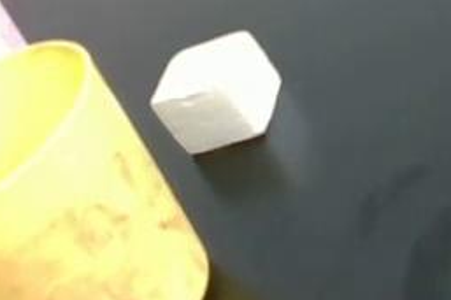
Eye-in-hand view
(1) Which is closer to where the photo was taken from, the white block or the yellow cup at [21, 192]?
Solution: yellow cup
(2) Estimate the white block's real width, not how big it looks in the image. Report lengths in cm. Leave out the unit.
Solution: 4.1
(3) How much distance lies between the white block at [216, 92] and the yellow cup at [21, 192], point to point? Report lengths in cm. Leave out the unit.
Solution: 9.6
